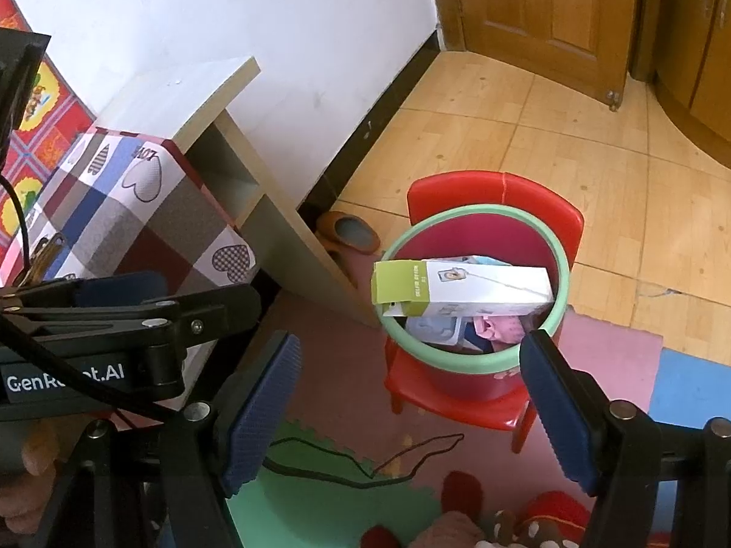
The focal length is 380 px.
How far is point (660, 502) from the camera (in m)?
0.55
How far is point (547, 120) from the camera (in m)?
1.27
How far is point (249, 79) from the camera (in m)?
0.39
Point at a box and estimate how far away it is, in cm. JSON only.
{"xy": [403, 286], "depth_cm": 41.1}
